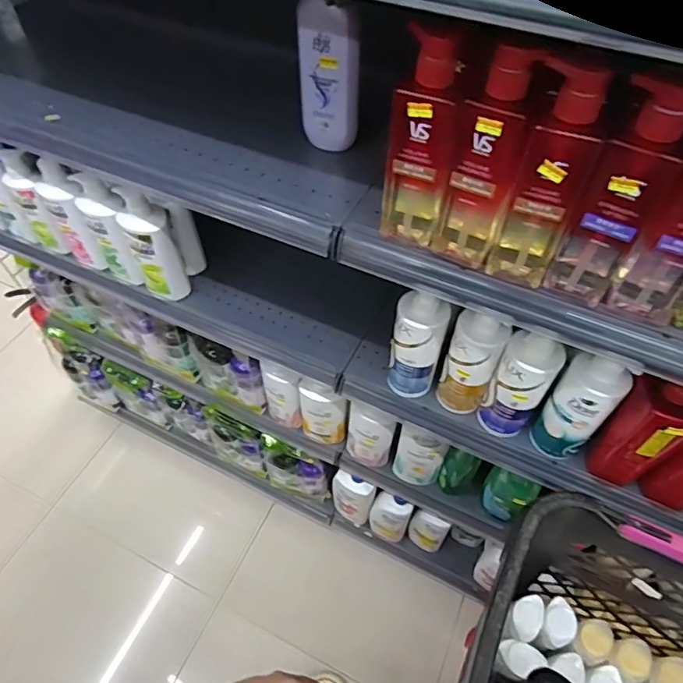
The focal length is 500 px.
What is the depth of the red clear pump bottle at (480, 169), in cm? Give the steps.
Opposite edges: (512, 44), (462, 265)
Real size ≈ 22.4 cm
Size in pixels = √((512 − 462)² + (265 − 44)²) = 227 px
Depth = focal length × real size / size in pixels = 500 × 22.4 / 227 = 49.3 cm
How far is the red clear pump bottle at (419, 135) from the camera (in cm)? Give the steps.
Opposite edges: (438, 29), (405, 241)
Real size ≈ 21.9 cm
Size in pixels = √((438 − 405)² + (241 − 29)²) = 215 px
Depth = focal length × real size / size in pixels = 500 × 21.9 / 215 = 50.9 cm
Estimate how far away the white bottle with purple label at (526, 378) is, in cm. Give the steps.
Opposite edges: (547, 336), (487, 432)
Real size ≈ 16.4 cm
Size in pixels = √((547 − 487)² + (432 − 336)²) = 113 px
Depth = focal length × real size / size in pixels = 500 × 16.4 / 113 = 72.6 cm
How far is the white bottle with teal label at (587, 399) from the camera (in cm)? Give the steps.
Opposite edges: (610, 359), (548, 457)
Real size ≈ 16.4 cm
Size in pixels = √((610 − 548)² + (457 − 359)²) = 116 px
Depth = focal length × real size / size in pixels = 500 × 16.4 / 116 = 70.7 cm
